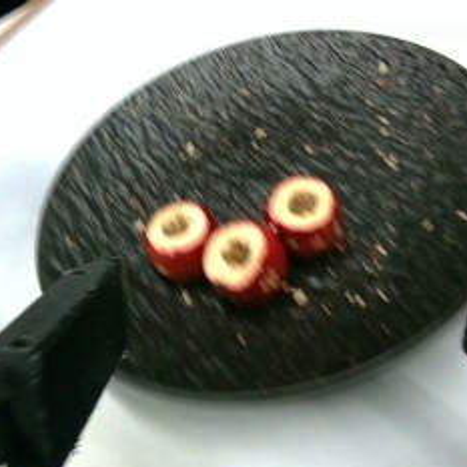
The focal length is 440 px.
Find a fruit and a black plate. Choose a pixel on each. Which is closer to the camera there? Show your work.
Fruit: at (245, 257), depth ≈ 15.9 cm
Black plate: at (347, 107), depth ≈ 21.4 cm
Comparison: 15.9 < 21.4
Closer: fruit
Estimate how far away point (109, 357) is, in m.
0.084
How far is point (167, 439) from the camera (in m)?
0.154
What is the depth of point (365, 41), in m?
0.227
